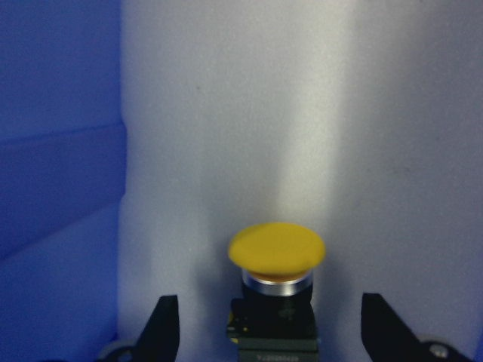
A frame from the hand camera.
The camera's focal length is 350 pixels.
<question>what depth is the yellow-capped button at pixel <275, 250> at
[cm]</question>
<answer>14.1 cm</answer>
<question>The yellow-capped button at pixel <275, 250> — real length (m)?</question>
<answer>0.042 m</answer>
